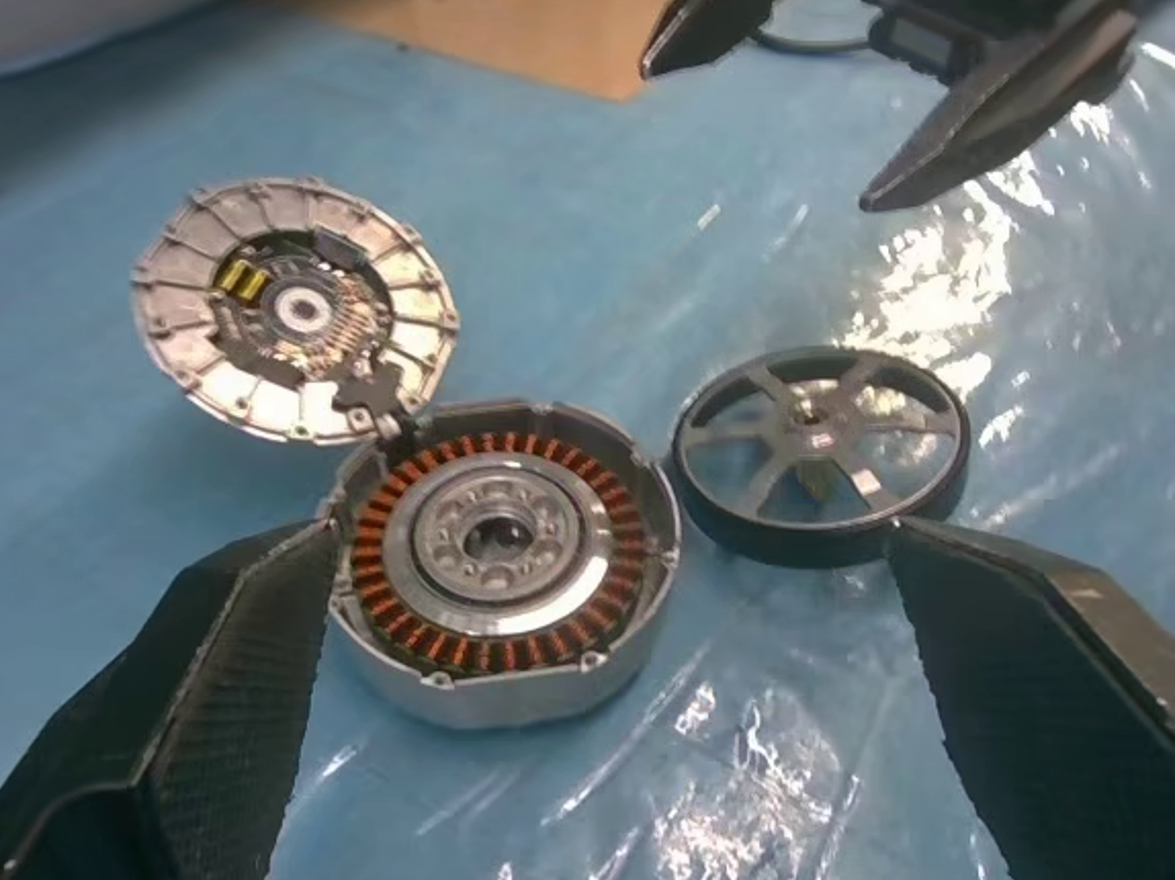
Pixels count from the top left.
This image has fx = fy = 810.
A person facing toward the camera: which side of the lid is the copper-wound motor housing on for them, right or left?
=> left
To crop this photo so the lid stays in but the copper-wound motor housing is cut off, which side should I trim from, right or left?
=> right
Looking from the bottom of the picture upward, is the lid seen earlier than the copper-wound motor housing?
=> no
